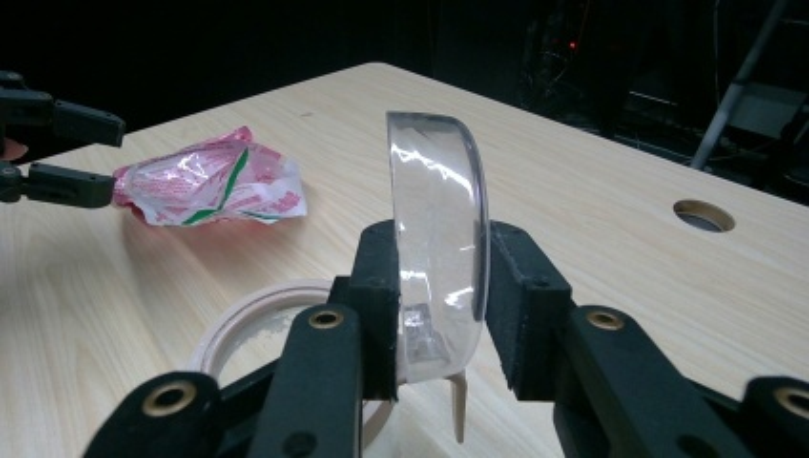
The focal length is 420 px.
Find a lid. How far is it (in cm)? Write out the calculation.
Location: (437, 237)
Edge pixels: (398, 247), (487, 243)
Size in the image = sqrt((487 - 398)^2 + (247 - 243)^2) = 89 px
Real size ≈ 2.0 cm
Distance from the camera = focal length * real size / size in the image = 420 * 2.0 / 89 = 9.4 cm
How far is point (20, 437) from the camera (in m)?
0.224
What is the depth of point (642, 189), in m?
0.410
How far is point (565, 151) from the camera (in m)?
0.472
